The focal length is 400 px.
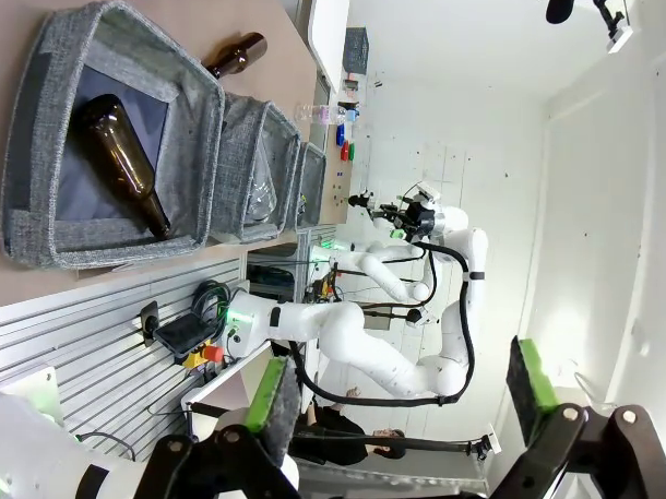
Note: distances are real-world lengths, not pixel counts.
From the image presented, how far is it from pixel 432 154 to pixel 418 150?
12.4cm

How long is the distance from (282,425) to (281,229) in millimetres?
723

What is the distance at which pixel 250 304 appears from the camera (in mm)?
1098

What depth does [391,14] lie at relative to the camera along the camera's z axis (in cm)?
236.3

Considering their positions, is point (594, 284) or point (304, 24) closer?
point (304, 24)

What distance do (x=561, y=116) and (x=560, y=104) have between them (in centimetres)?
11.5

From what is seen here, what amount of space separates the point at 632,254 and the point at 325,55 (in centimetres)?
183.3

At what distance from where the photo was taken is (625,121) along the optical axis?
5.768 ft

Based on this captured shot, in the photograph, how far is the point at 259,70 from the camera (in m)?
0.768

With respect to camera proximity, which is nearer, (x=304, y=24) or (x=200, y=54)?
(x=200, y=54)

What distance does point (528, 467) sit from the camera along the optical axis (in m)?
0.070

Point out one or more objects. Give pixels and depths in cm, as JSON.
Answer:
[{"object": "Bottle basket", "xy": [39, 129], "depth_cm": 24.0}]

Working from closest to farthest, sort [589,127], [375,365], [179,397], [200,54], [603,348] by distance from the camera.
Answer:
[200,54] → [179,397] → [375,365] → [603,348] → [589,127]

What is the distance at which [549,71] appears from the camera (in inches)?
96.20

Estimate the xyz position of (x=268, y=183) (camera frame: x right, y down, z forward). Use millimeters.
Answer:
(-139, -141, 833)

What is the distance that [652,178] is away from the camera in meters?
1.525

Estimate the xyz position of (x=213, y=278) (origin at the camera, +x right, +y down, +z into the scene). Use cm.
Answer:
(-31.8, 7.8, 102.0)

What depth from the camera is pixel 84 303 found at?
536mm
